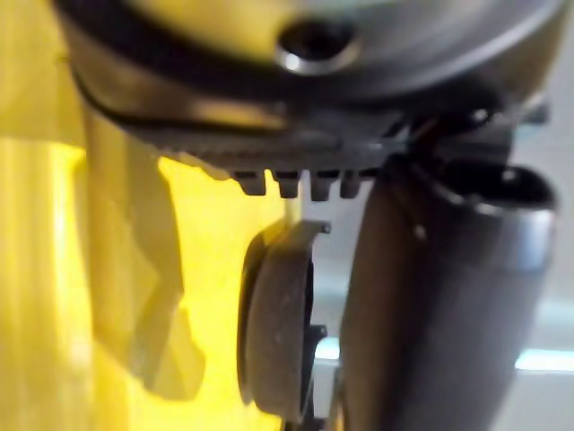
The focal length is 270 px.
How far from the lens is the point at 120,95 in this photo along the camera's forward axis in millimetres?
45

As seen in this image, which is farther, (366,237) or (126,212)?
(126,212)

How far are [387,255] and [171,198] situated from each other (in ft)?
0.261

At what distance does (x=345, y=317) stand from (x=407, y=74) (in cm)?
5.2

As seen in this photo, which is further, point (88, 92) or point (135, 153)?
point (135, 153)

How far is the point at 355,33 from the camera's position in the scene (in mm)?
40

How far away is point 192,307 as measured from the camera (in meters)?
0.102

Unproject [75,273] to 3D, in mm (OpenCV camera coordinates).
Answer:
(-52, 10, 63)

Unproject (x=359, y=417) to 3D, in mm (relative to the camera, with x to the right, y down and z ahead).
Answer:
(14, 42, 60)

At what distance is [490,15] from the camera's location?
0.038 meters

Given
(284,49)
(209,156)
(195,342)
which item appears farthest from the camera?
(195,342)

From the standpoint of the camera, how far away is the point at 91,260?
66 millimetres

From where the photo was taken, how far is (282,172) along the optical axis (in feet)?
0.281

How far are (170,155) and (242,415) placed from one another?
0.499 feet

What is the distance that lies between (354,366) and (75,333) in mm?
66

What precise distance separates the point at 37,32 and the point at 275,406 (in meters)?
0.185

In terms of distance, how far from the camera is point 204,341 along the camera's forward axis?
4.36 inches

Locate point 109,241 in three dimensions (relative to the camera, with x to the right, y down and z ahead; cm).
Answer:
(-5.0, 0.3, 7.1)

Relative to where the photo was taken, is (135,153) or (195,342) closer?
(135,153)

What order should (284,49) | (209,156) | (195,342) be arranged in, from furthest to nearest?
(195,342) > (209,156) > (284,49)

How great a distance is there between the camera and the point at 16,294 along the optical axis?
0.173 ft

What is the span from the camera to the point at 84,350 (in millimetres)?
65

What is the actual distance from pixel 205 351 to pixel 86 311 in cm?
5.8
